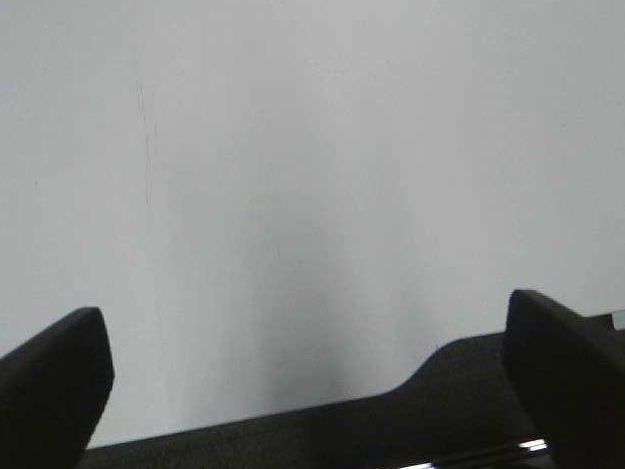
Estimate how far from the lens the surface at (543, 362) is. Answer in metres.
0.107 m

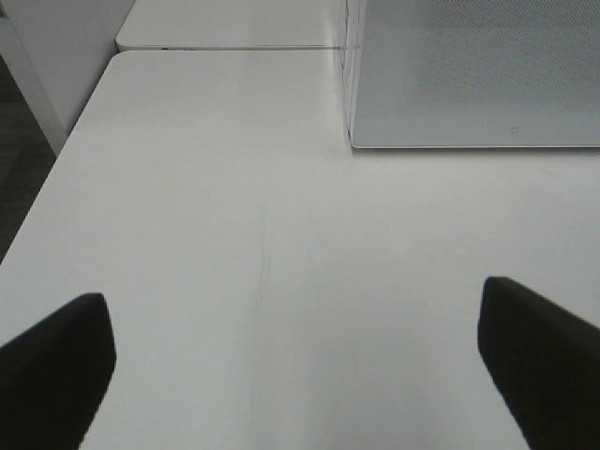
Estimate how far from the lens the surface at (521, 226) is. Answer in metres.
0.469 m

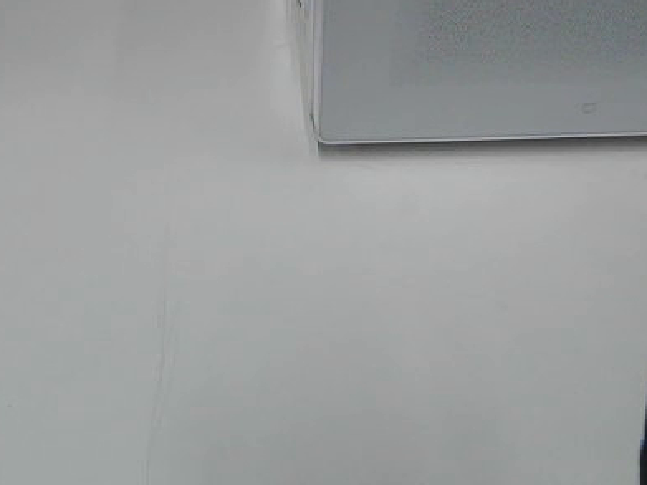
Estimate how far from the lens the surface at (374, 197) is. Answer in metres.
0.523 m

